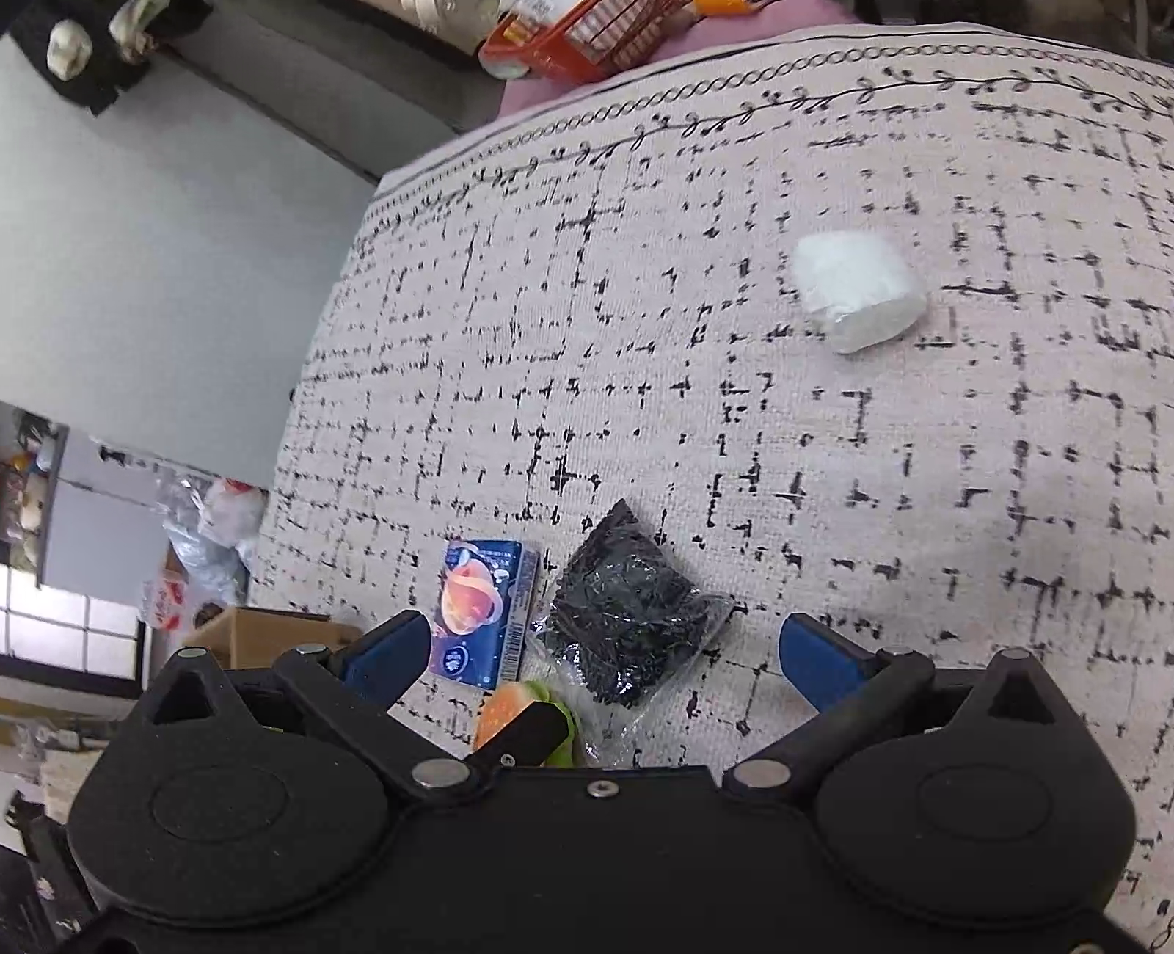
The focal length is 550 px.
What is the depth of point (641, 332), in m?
0.251
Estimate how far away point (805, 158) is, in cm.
21.4
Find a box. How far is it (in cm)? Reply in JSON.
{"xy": [486, 588], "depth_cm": 24.7}
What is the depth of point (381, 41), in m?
0.423
